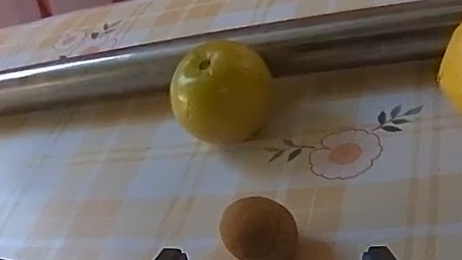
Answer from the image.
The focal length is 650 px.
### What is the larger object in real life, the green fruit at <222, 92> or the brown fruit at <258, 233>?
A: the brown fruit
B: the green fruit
B

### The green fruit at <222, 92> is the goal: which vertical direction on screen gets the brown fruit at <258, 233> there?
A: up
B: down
A

